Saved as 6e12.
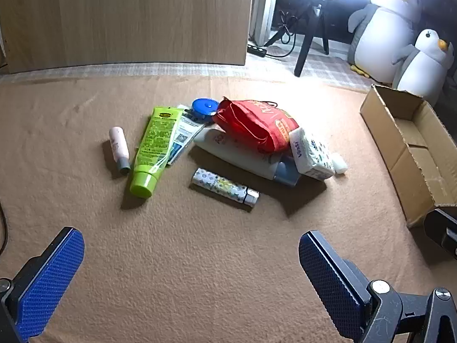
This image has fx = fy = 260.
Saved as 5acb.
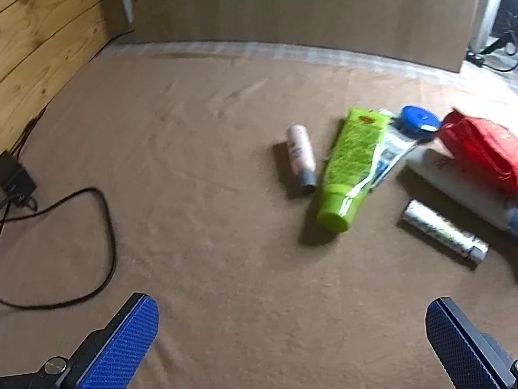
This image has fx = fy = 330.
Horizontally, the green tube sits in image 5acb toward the right.
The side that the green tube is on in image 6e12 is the left.
